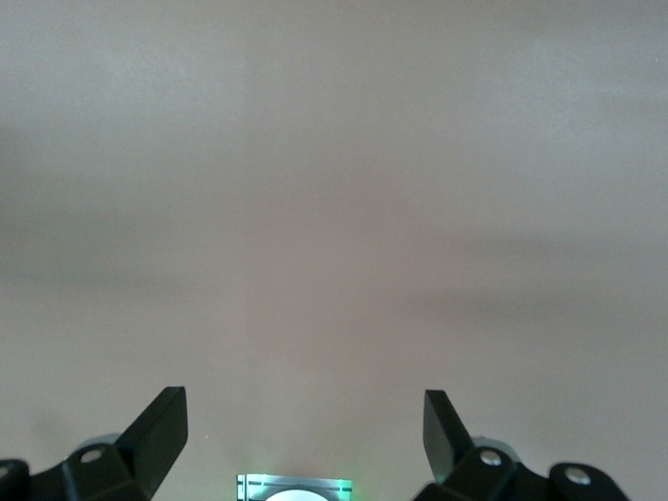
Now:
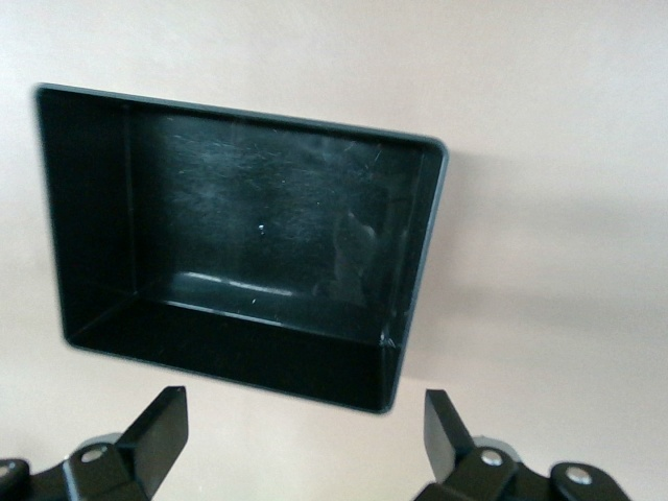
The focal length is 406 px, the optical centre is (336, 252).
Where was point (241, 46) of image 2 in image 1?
[239, 60]
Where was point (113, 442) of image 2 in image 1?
on the gripper
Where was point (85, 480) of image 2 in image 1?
on the gripper
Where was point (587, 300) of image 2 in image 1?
[500, 234]
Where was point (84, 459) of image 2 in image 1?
on the gripper
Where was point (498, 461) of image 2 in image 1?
on the gripper
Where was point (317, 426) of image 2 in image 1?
[308, 362]
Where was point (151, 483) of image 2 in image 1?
on the gripper
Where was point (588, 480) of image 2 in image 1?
on the gripper
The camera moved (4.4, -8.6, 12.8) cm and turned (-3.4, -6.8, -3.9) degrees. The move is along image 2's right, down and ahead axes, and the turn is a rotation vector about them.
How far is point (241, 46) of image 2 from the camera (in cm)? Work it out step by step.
Match in image 1: (239, 60)
Lens distortion: small
With the camera's turn undone = (239, 60) rotated by (3.4, 6.8, 3.9) degrees = (301, 29)
Shift in x = 301 - 241 = 60 px
Pixels from centre = 301 - 336 = -35 px
Depth = (focal length * move right - pixels from centre * move ahead) / shift = (406 * 4.4 - (-35) * 12.8) / 60 = (1786.4 - (-448)) / 60 = 2234.4 / 60 = 37.2 cm
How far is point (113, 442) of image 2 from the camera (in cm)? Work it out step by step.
Match in image 1: it moves with the camera, so can't triangulate
Depth by eye ≈ 11.3 cm
